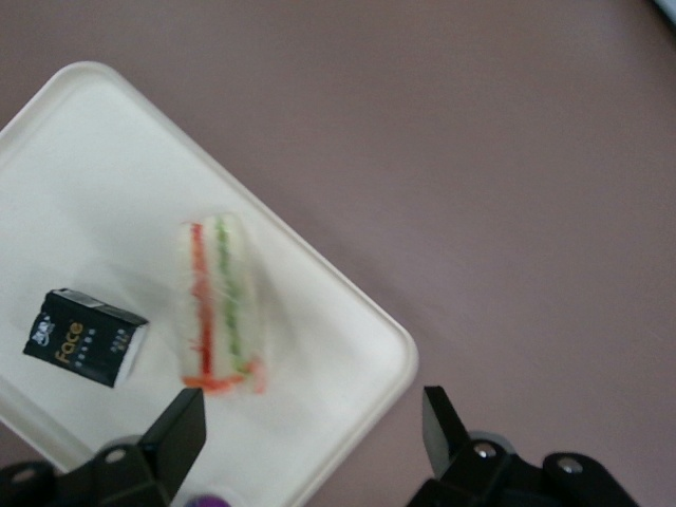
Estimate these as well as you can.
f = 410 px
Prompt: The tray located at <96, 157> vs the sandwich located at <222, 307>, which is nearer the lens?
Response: the sandwich

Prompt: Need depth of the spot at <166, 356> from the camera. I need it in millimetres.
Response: approx. 339 millimetres

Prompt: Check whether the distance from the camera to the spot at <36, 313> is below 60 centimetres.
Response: yes

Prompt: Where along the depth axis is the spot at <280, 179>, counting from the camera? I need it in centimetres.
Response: approx. 34.6 centimetres

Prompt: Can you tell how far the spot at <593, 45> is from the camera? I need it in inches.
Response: approx. 14.1 inches

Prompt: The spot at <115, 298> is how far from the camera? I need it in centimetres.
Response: approx. 33.6 centimetres

